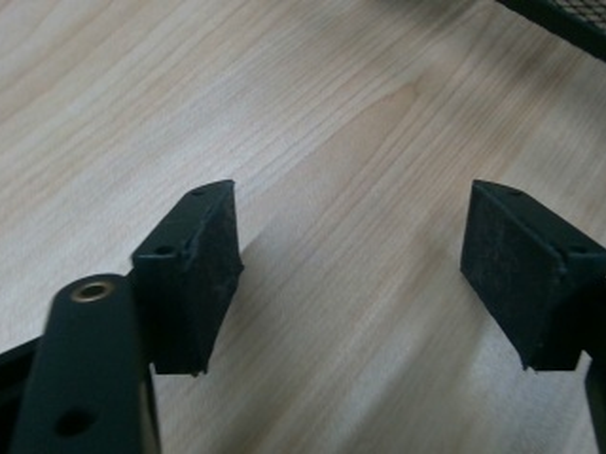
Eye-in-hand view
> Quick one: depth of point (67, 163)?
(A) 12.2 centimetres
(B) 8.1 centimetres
A
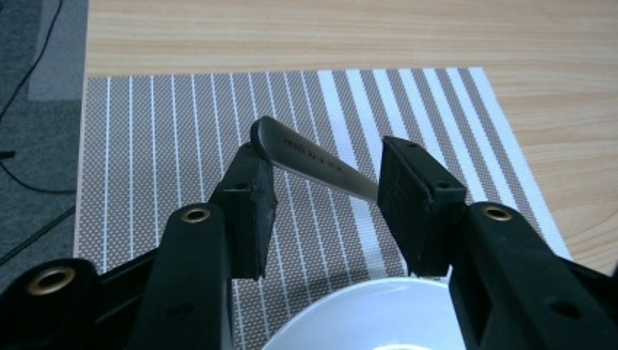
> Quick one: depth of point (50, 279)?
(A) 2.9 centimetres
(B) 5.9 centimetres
B
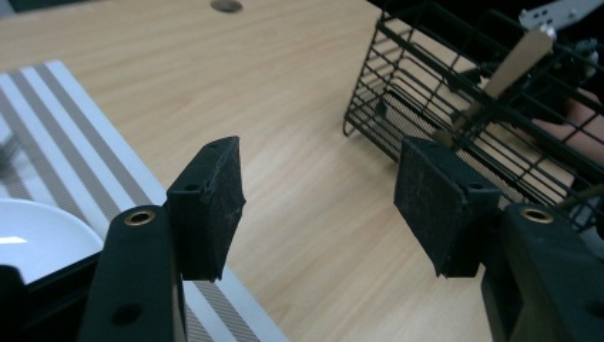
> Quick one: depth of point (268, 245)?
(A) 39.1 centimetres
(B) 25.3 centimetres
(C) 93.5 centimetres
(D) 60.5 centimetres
B
